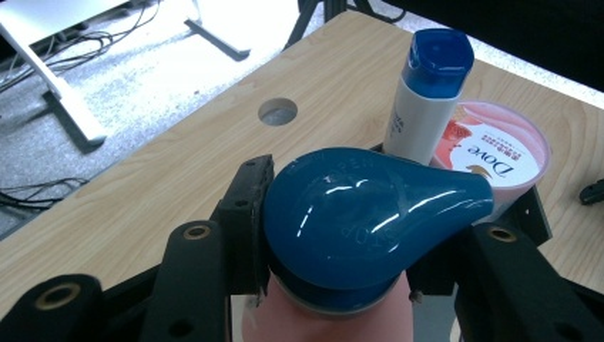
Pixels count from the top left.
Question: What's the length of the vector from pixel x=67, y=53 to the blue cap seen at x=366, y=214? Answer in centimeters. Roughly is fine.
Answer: approx. 200cm

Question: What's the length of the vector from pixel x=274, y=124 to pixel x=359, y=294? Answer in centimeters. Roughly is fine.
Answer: approx. 32cm

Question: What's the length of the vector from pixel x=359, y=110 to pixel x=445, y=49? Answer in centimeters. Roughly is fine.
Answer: approx. 21cm

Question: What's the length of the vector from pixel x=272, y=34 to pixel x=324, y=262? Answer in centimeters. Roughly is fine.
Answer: approx. 162cm

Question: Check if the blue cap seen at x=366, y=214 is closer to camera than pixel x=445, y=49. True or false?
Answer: true

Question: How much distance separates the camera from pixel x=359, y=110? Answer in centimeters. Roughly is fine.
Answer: approx. 38cm

